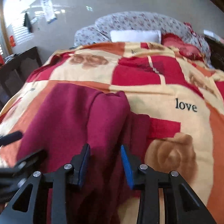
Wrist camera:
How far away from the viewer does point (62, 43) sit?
about 44.1 inches
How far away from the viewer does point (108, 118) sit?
about 5.6 inches
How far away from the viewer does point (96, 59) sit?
about 14.9 inches
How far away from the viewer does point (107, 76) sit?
about 11.3 inches
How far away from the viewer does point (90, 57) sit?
about 15.4 inches
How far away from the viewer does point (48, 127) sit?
about 5.7 inches
